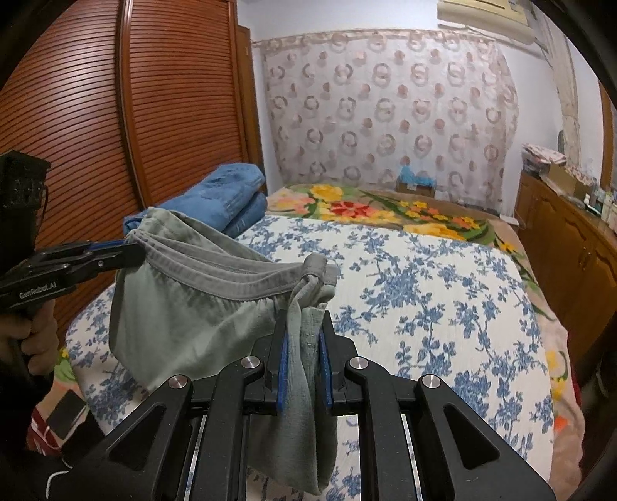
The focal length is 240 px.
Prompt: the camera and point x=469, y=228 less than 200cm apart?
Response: Yep.

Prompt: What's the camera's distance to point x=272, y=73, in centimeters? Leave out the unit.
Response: 175.3

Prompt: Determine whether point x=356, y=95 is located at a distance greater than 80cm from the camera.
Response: Yep.

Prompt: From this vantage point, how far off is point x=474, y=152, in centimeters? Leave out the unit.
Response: 141.2

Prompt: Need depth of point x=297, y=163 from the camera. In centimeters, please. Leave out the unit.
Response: 220.2

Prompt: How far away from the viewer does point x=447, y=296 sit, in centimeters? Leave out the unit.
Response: 26.5

